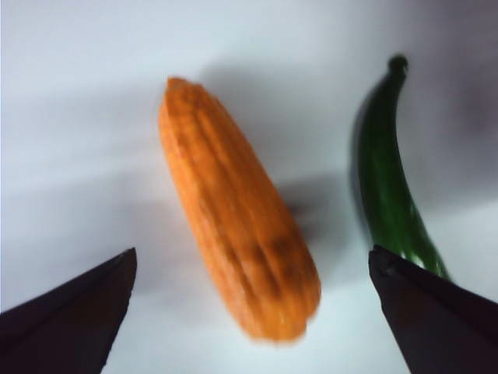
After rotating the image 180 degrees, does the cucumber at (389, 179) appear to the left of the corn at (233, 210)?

yes

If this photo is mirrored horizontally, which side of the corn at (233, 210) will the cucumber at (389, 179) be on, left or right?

left

